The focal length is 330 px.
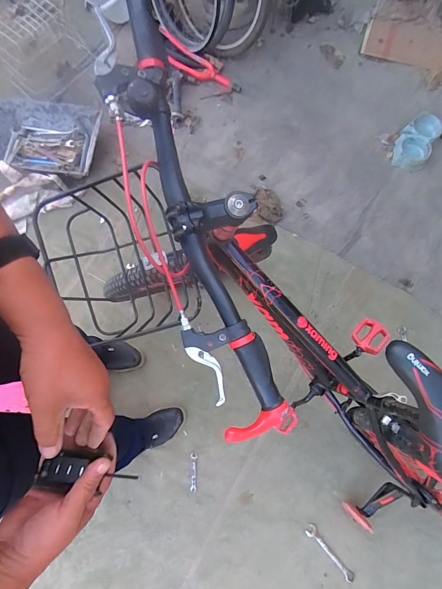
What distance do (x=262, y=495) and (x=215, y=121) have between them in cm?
142.4

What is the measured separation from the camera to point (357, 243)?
3.975 ft

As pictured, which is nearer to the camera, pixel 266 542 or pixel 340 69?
pixel 266 542

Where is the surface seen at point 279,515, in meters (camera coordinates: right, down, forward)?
(0.182, 0.691, 0.969)

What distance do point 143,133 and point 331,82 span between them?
810 millimetres

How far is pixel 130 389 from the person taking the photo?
3.541ft

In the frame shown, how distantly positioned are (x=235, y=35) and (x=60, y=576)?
210.5 cm

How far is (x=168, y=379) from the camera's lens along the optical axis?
1.113 m

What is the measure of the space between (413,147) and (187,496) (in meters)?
1.465

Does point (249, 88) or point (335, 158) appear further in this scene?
point (249, 88)

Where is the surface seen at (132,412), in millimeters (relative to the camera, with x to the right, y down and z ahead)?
(-281, 380, 1029)

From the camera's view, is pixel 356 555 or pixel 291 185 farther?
pixel 291 185

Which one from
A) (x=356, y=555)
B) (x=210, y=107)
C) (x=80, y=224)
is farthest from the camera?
(x=210, y=107)

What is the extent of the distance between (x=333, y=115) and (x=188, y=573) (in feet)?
5.541

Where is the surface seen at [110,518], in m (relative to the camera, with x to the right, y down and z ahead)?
(-0.339, 0.688, 0.972)

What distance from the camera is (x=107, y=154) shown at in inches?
55.14

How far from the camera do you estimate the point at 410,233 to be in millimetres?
1194

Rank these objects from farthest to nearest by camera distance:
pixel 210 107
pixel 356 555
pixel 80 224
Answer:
1. pixel 210 107
2. pixel 80 224
3. pixel 356 555

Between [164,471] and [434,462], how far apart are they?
0.840 m

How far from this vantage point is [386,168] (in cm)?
126.7

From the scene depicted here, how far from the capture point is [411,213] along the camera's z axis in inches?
47.81

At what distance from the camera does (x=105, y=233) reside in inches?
52.30

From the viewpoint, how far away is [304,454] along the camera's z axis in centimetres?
101.9
